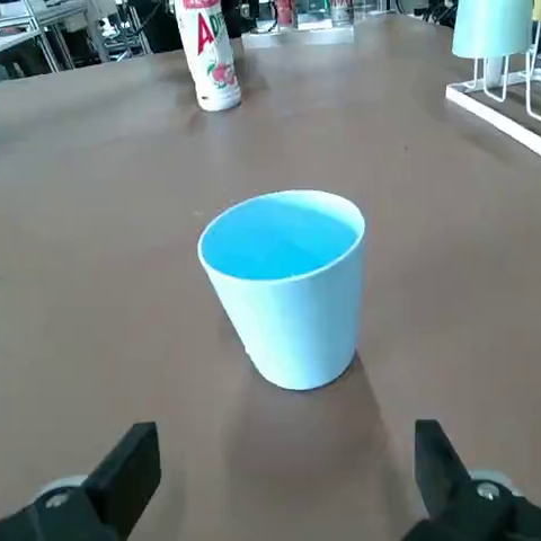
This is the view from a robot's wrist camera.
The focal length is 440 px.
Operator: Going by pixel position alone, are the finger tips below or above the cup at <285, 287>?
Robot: In the photo, the finger tips are below the cup at <285, 287>.
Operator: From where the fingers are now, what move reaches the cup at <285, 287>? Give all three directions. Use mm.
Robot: Shift 3mm left, 46mm up and 26mm forward.
